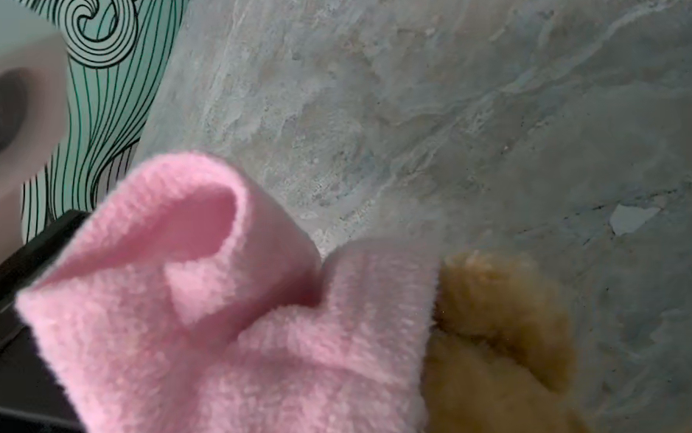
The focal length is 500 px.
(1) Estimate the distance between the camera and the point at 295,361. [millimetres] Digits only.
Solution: 95
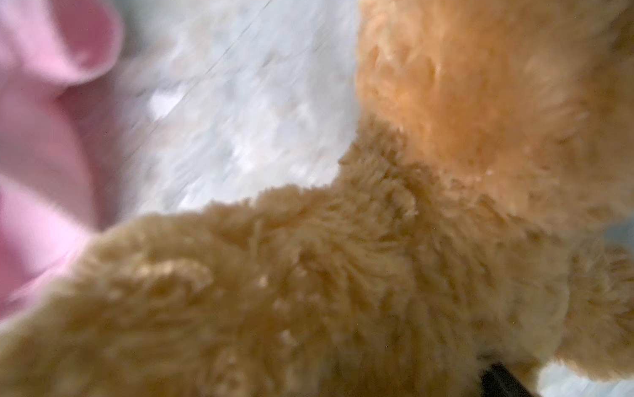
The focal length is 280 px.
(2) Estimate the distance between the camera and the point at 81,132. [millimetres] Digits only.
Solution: 194
